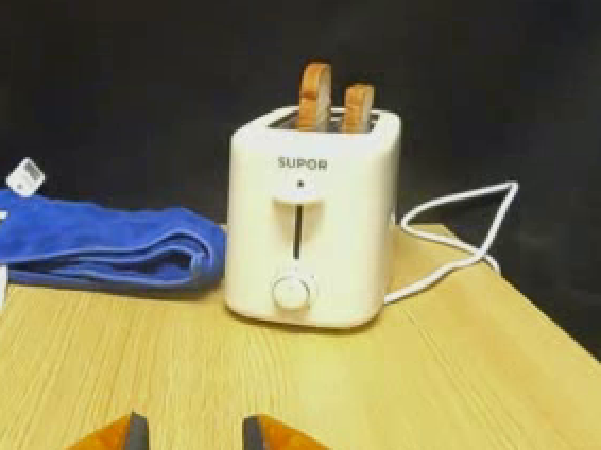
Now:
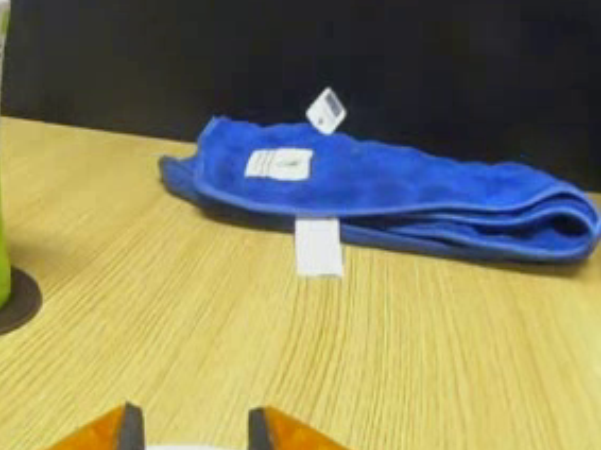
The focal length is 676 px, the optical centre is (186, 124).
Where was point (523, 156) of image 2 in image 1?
[187, 202]
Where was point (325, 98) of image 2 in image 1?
[25, 167]
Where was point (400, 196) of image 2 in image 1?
[56, 244]
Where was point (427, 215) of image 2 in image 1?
[73, 258]
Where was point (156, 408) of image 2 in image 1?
out of view
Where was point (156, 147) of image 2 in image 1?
out of view
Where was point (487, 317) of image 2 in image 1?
[100, 335]
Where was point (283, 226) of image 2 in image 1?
out of view
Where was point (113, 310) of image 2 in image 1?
out of view
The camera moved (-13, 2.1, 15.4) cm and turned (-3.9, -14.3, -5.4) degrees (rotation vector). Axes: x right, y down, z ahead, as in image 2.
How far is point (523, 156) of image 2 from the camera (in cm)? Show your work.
In image 1: (187, 202)
Lens distortion: too large to triangulate
Estimated depth ≈ 57.1 cm
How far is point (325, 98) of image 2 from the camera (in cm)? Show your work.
In image 1: (25, 167)
Lens distortion: too large to triangulate
Estimated depth ≈ 63.1 cm
